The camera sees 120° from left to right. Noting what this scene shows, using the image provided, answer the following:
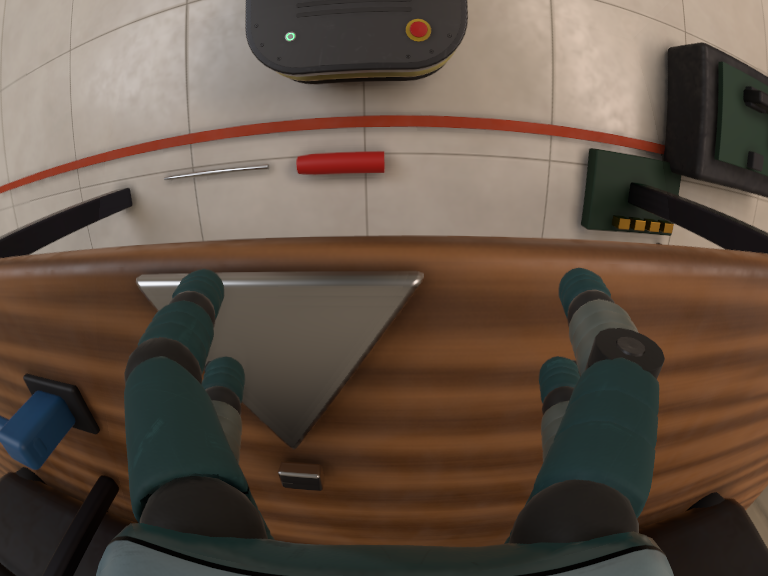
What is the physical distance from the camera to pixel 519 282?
19.9 cm

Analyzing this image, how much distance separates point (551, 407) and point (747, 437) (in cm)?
47.5

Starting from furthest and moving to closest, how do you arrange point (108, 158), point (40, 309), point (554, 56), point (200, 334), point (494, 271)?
point (108, 158) → point (554, 56) → point (40, 309) → point (494, 271) → point (200, 334)

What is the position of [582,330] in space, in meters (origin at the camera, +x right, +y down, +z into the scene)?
(0.051, 0.011, 0.084)

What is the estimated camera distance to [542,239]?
21.0 cm

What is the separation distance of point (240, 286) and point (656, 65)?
1235 mm

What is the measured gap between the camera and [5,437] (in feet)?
0.602

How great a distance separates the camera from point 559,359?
0.128 metres

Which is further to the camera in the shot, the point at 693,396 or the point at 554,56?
the point at 554,56

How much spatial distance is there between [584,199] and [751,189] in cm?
60.7

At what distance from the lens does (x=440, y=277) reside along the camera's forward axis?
199 mm

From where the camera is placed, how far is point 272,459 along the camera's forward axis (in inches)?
10.58

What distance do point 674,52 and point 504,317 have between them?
114.3cm

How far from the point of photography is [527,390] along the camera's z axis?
0.760 feet

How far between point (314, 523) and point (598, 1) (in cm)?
128.6

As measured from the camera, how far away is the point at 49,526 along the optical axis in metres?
0.278

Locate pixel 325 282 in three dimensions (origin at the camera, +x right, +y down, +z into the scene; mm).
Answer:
(-30, -3, 186)

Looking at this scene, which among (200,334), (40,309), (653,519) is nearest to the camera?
(200,334)

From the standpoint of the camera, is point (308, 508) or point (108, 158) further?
point (108, 158)

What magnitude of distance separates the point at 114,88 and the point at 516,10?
118.3cm

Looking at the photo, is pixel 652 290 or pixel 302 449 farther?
pixel 302 449

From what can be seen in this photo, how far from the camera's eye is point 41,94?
773mm

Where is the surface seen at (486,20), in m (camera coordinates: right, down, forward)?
(0.262, -0.683, 0.740)
